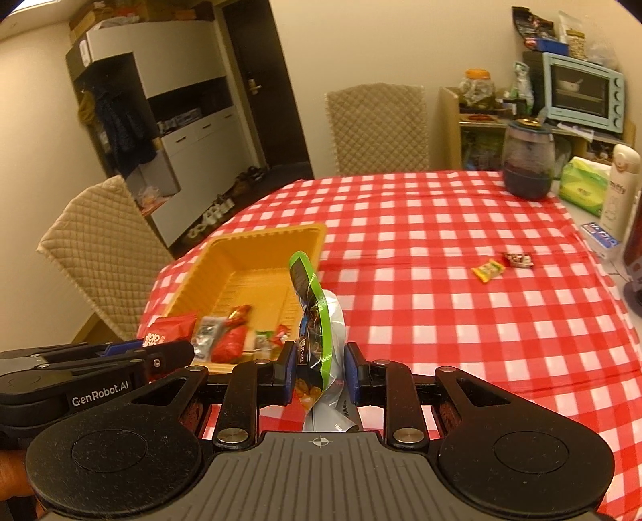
Input: Who's closer to the camera, the surface at (x=338, y=384) or the surface at (x=374, y=285)?
Output: the surface at (x=338, y=384)
Input: Has the surface at (x=296, y=193) got more than 0.33 m of space between it and the camera?
Output: yes
Input: Which sits closer to the camera, the surface at (x=119, y=140) or the surface at (x=216, y=181), in this frame?
Output: the surface at (x=119, y=140)
